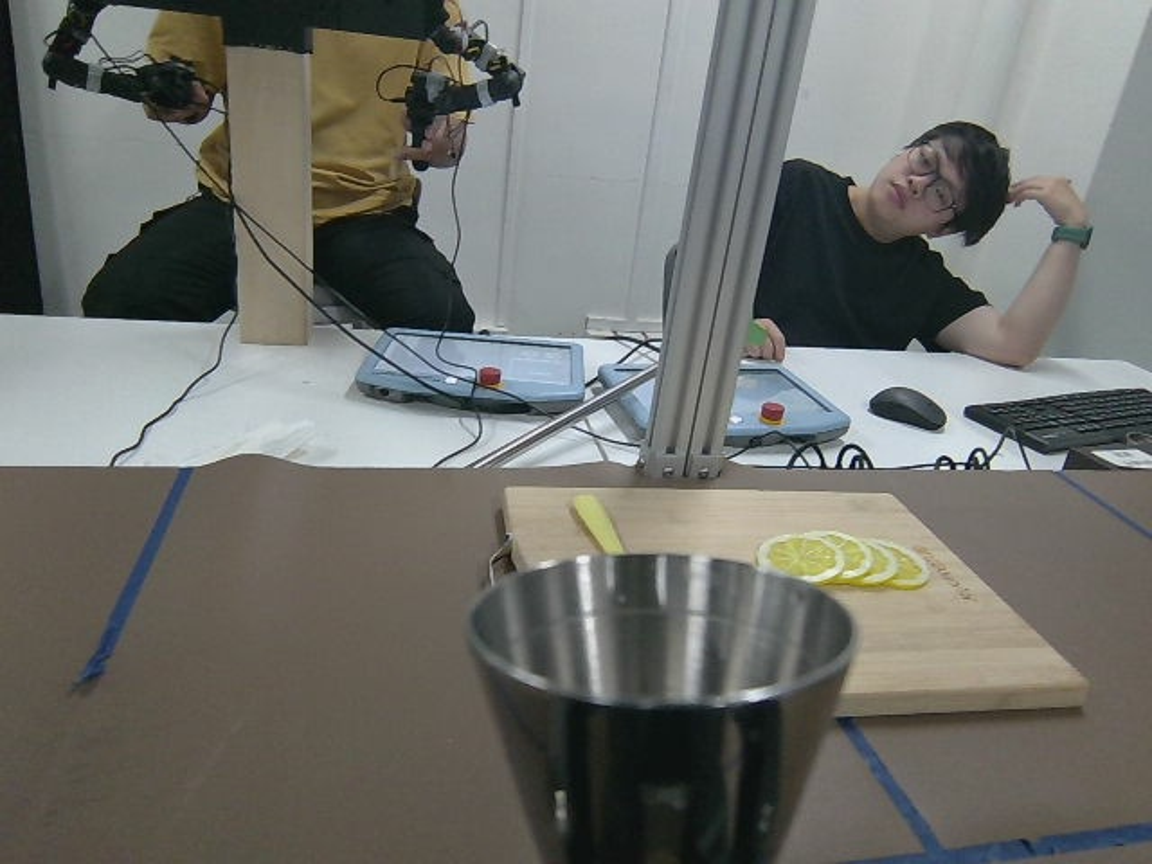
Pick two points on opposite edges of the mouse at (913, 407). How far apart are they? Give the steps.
Physical size: about 10.3 cm
Edge pixels: (873, 396), (946, 416)
Size in pixels = sqrt((946 - 873)^2 + (416 - 396)^2) = 76 px
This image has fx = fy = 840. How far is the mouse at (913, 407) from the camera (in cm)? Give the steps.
Distance from the camera = focal length * physical size / size in pixels = 840 * 10.3 / 76 = 113.8 cm
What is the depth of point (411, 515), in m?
0.615
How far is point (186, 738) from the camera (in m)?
0.404
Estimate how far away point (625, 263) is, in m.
2.632
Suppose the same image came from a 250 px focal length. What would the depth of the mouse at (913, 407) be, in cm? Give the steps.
Distance from the camera = focal length * physical size / size in pixels = 250 * 10.3 / 76 = 33.9 cm
